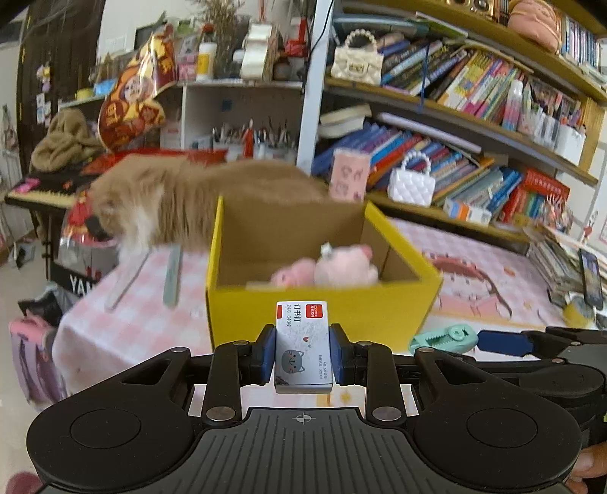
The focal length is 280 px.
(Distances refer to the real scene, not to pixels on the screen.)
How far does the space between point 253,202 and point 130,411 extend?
1.233 feet

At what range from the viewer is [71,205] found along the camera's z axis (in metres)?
0.56

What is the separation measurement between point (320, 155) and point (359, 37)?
1.169 ft

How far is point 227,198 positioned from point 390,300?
26.9 cm

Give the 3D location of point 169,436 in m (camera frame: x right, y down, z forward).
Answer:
(-0.030, 0.038, 0.048)

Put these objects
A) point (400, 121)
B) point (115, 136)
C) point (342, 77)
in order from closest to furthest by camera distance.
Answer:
point (342, 77) < point (400, 121) < point (115, 136)

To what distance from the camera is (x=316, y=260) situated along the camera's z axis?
474mm

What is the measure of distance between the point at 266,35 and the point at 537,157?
863 millimetres

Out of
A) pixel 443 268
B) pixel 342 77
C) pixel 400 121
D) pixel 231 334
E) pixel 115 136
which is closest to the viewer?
pixel 231 334

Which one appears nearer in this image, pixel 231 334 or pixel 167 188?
pixel 231 334

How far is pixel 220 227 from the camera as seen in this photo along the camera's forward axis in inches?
13.26

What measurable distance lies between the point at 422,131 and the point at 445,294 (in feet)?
1.48

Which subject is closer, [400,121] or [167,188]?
[167,188]

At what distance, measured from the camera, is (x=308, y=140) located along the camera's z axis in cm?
67.4

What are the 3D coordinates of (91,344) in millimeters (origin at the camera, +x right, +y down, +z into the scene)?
(-276, 106, 278)

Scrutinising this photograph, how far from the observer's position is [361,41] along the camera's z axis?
540 millimetres

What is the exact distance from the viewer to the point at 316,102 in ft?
2.03

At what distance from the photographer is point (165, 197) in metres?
0.46

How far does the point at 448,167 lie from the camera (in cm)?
70.3

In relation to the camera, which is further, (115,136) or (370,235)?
(115,136)

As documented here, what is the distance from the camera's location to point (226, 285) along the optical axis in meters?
0.41

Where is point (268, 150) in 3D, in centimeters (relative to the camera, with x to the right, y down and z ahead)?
(-11.5, -35.0, 83.8)

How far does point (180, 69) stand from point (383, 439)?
1.01 m
